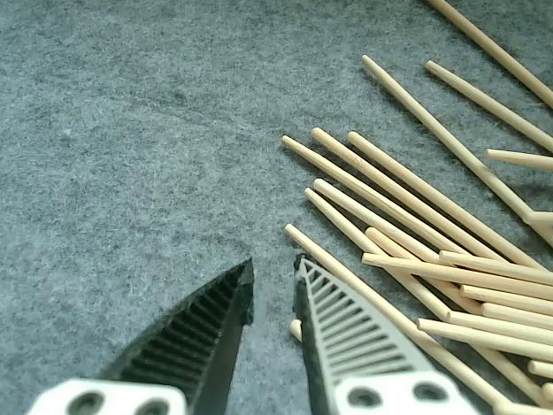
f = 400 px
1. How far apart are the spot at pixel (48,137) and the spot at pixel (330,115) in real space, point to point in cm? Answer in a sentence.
My estimate is 14.3 centimetres.
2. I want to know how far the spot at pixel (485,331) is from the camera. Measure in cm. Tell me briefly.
Approximately 14.8 centimetres.
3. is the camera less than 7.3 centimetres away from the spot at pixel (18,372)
no
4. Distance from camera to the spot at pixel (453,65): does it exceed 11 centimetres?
yes
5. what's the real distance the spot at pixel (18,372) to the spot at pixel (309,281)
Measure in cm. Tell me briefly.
Just about 12.3 centimetres.
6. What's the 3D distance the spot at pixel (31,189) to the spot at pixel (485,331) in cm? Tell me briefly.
About 20.5 centimetres.
